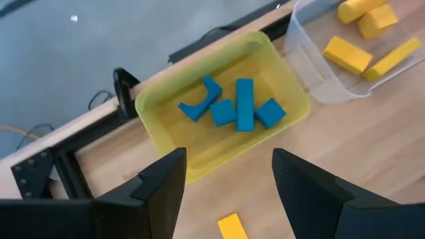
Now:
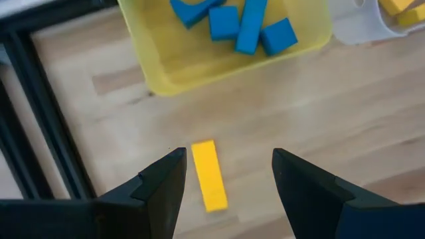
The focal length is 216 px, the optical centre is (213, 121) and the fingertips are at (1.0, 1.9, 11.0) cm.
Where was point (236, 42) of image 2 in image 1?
[236, 124]
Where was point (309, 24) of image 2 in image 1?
[291, 100]
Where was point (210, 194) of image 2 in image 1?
out of view
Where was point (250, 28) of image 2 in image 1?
[245, 112]
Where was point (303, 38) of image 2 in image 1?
[290, 109]
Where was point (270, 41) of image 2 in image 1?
[264, 118]
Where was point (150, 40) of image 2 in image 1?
[167, 136]
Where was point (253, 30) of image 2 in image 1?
[248, 112]
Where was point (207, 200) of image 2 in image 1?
out of view
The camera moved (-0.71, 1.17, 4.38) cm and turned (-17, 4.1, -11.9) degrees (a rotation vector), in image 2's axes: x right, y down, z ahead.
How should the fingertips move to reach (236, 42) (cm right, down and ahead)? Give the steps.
Same point in image 1: (236, 124)
Lens distortion: small
Without the rotation = (236, 124) rotated by (17, -4.1, 11.9) degrees = (227, 62)
Parallax in y = 62 − 42 = 20 px
Pixels from centre = 62 − 121 = -59 px
Depth = (focal length × move down − pixels from centre × move ahead) ÷ parallax = (216 × 1.17 − (-59) × 4.38) ÷ 20 = (252.72 − (-258.42)) ÷ 20 = 511.14 ÷ 20 = 25.6 cm
Right of the camera = (x − centre x) × depth ÷ focal length = (236 − 213) × 25.6 ÷ 216 = 2.7 cm
Down from the camera = (y − centre y) × depth ÷ focal length = (42 − 121) × 25.6 ÷ 216 = -9.4 cm
Offset = (right, down, depth) − fingertips = (2.7, -9.4, 25.6) − (1.0, 1.9, 11.0) = (1.7, -11.3, 14.6) cm
Would the fingertips close on that exact spot? no
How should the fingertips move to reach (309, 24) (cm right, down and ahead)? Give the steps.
Same point in image 1: (291, 100)
Lens distortion: small
Without the rotation = (291, 100) rotated by (17, -4.1, 11.9) degrees = (288, 49)
Parallax in y = 49 − 24 = 25 px
Pixels from centre = 49 − 121 = -72 px
Depth = (focal length × move down − pixels from centre × move ahead) ÷ parallax = (216 × 1.17 − (-72) × 4.38) ÷ 25 = (252.72 − (-315.36)) ÷ 25 = 568.08 ÷ 25 = 22.7 cm
Right of the camera = (x − centre x) × depth ÷ focal length = (309 − 213) × 22.7 ÷ 216 = 10.1 cm
Down from the camera = (y − centre y) × depth ÷ focal length = (24 − 121) × 22.7 ÷ 216 = -10.2 cm
Offset = (right, down, depth) − fingertips = (10.1, -10.2, 22.7) − (1.0, 1.9, 11.0) = (9.1, -12.1, 11.7) cm
Would the fingertips close on that exact spot? no
